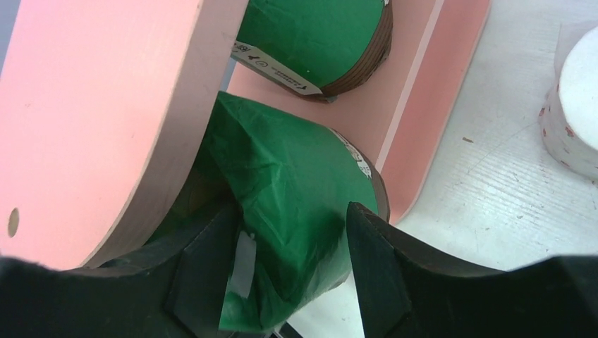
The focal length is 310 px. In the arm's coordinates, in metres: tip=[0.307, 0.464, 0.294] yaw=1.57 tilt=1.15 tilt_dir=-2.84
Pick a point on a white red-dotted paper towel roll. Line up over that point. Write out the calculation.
White red-dotted paper towel roll: at (570, 110)
Where the gripper would land: (290, 205)
Error right in the picture ~ 0.138 m
Error up in the picture ~ 0.074 m
Picture right, in the arm's axes = (cos(yaw), sin(yaw)) = (cos(1.57), sin(1.57)) = (0.001, 1.000)
Picture up, in the arm's axes = (-sin(yaw), cos(yaw)) = (-1.000, 0.001)
Move = error right * picture right + error up * picture up = 0.138 * (0.001, 1.000) + 0.074 * (-1.000, 0.001) = (-0.074, 0.138) m
Goal = tip + move = (0.307, 0.464) + (-0.074, 0.138) = (0.233, 0.602) m
Distance to move = sqrt((-0.074)**2 + 0.138**2) = 0.157 m
Lined up before moving (within 0.02 m)? 0.157 >= 0.02, so no
